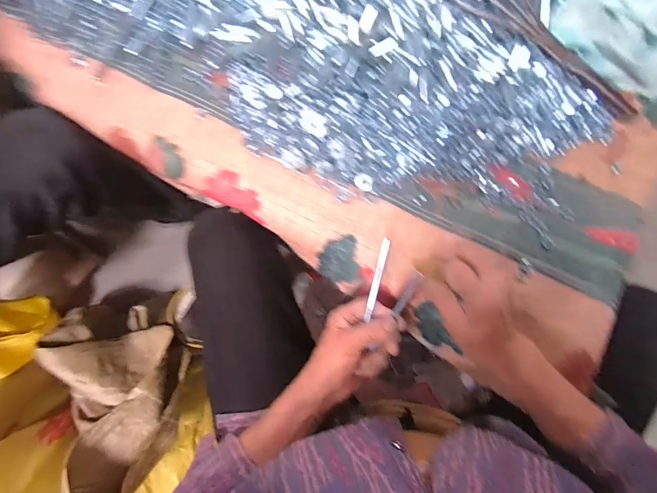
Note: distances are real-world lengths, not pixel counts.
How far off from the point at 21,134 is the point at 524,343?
597 mm

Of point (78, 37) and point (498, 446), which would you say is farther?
point (78, 37)

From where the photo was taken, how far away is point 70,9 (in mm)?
442

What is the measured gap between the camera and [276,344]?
0.45 metres

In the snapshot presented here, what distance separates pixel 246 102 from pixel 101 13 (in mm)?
219

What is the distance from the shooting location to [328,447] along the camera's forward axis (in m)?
0.32

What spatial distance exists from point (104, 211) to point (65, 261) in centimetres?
43.8

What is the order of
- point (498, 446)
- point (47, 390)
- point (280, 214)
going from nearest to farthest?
point (498, 446), point (280, 214), point (47, 390)

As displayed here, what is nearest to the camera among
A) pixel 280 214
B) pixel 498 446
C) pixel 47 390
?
pixel 498 446

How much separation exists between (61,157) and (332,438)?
443mm

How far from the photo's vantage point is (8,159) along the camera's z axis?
1.366 ft

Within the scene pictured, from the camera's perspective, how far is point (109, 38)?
440 mm

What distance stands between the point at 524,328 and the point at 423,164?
232mm

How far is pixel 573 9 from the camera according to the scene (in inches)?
18.43

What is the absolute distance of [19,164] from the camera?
418 millimetres

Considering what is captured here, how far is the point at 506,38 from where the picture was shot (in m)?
0.45

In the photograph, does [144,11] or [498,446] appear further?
[144,11]

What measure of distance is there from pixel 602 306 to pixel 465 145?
0.26 metres

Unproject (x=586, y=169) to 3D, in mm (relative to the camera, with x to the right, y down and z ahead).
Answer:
(338, -101, 460)

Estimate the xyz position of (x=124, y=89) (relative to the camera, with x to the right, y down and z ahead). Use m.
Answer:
(-0.251, -0.194, 0.434)

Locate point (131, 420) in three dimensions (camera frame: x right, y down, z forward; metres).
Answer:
(-0.344, 0.305, 0.616)

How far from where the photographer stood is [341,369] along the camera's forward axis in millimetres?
366

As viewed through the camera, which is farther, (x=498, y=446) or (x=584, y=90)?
(x=584, y=90)
